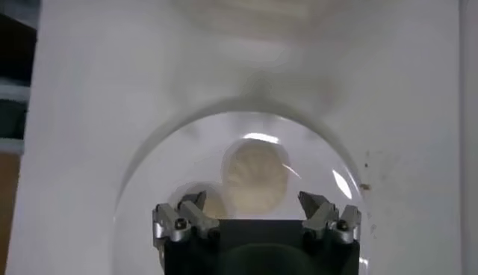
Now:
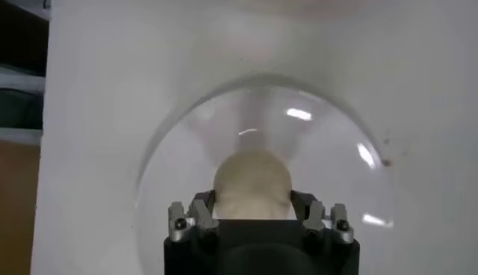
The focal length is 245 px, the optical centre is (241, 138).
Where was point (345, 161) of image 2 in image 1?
[324, 186]
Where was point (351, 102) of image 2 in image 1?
[331, 128]
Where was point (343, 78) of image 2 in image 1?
[324, 104]
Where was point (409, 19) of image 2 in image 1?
[388, 48]
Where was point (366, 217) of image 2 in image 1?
hidden
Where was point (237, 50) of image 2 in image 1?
[219, 75]
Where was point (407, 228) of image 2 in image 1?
[386, 254]
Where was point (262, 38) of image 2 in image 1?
[244, 64]
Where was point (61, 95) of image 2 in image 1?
[40, 116]
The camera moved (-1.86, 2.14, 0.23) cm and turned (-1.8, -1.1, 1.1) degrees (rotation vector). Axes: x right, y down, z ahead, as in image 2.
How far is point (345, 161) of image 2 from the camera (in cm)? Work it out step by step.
Match in image 1: (324, 186)
Lens distortion: small
Corrected for the turn = (324, 186) rotated by (1.8, 1.1, -1.1) degrees = (330, 177)
Shift in y = 177 - 161 = 16 px
Pixels from centre = 177 - 138 = 39 px
Depth = (focal length * move down - pixels from centre * move ahead) / shift = (245 * 2.14 - 39 * 0.23) / 16 = (524.3 - 8.97) / 16 = 515.33 / 16 = 32.2 cm
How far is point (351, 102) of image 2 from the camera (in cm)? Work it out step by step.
Match in image 1: (331, 128)
Lens distortion: small
Corrected for the turn = (331, 128) rotated by (1.8, 1.1, -1.1) degrees = (336, 118)
Shift in y = 118 - 102 = 16 px
Pixels from centre = 118 - 138 = -20 px
Depth = (focal length * move down - pixels from centre * move ahead) / shift = (245 * 2.14 - (-20) * 0.23) / 16 = (524.3 - (-4.6)) / 16 = 528.9 / 16 = 33.1 cm
